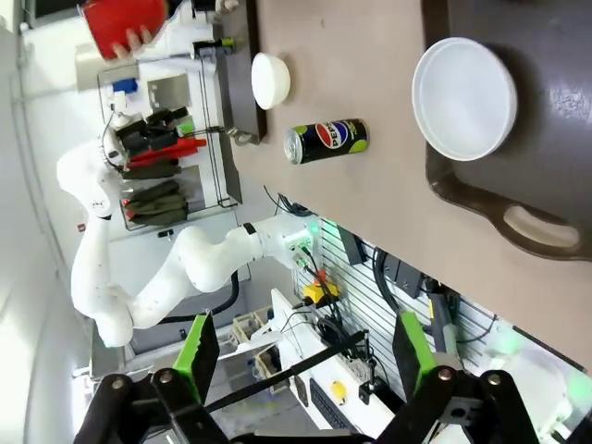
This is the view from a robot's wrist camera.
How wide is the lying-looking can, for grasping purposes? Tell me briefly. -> The lying-looking can: about 4.8 centimeters.
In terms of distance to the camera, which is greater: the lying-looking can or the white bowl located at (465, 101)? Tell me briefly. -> The lying-looking can, I'd say.
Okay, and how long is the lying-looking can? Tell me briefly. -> I'd put the lying-looking can at 12.4 centimeters.
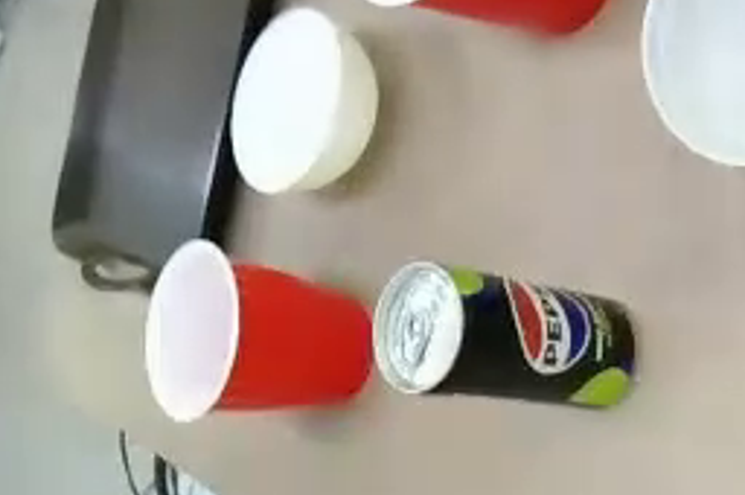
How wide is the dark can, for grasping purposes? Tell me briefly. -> The dark can: about 4.5 centimeters.
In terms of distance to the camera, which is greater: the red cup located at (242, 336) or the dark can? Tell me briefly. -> The red cup, I'd say.
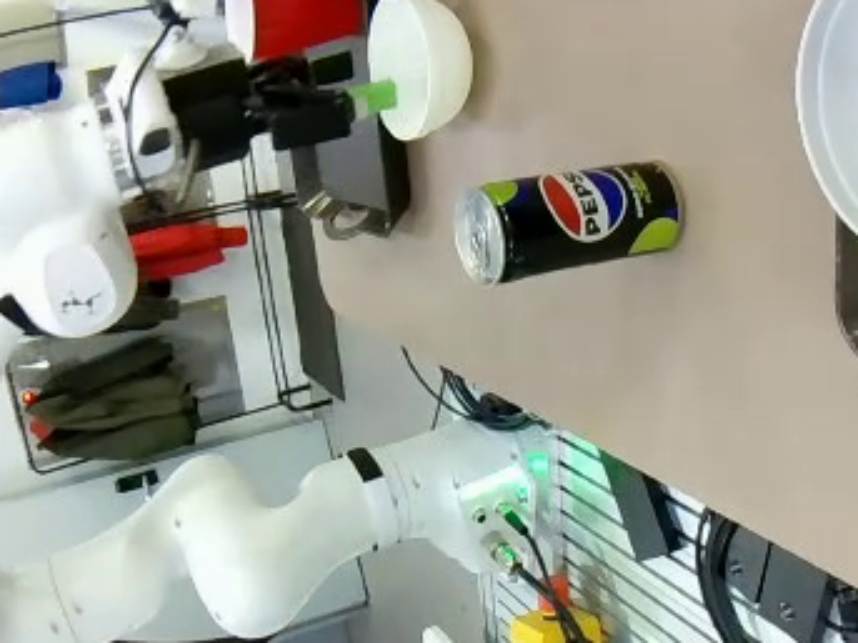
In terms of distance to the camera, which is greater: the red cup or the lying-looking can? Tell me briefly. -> The red cup, I'd say.
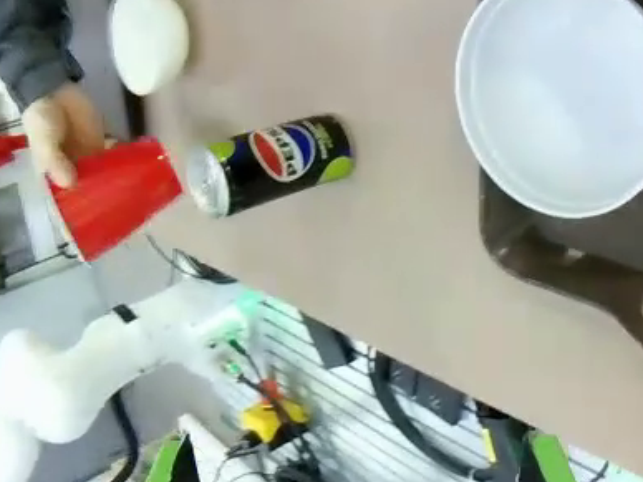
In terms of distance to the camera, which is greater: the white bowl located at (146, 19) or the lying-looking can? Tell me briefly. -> The white bowl, I'd say.
